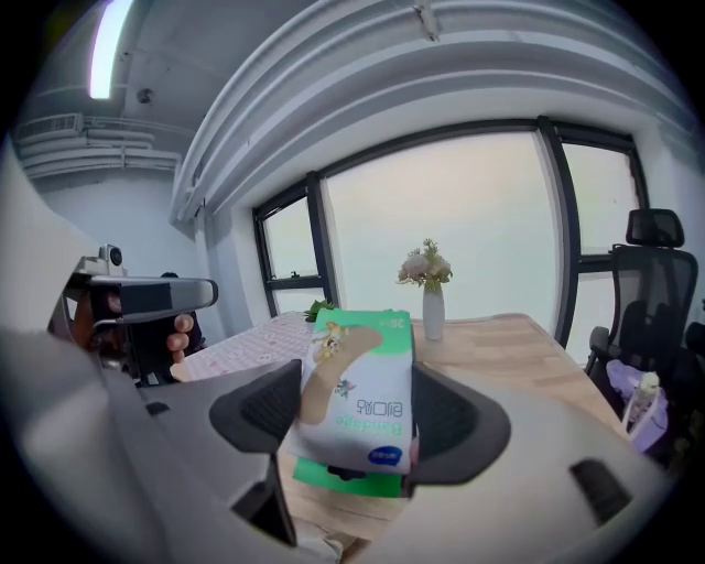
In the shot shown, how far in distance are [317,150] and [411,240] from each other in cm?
86.9

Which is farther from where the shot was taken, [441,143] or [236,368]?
[441,143]

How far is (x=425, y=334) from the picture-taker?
1.798 feet

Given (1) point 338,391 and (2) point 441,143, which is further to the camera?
(2) point 441,143

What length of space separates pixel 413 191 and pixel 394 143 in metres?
0.348

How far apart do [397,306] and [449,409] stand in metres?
1.189

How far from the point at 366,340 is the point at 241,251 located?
1.973 m

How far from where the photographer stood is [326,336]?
10.5 centimetres

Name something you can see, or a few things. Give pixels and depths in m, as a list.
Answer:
- small package (359, 386): 0.087 m

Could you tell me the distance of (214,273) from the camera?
183.5 cm

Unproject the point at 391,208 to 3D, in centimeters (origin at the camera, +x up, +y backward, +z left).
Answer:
(50.1, -106.9, -24.3)

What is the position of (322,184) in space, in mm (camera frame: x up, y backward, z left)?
(802, -1239, 277)

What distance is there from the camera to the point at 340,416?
7.9cm

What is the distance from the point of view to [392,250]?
1130 millimetres

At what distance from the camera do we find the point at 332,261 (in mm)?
1350

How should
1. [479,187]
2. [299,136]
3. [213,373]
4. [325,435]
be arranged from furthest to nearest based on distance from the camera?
[299,136]
[479,187]
[213,373]
[325,435]

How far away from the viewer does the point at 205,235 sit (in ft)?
5.571

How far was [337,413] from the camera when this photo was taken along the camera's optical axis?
0.080 m
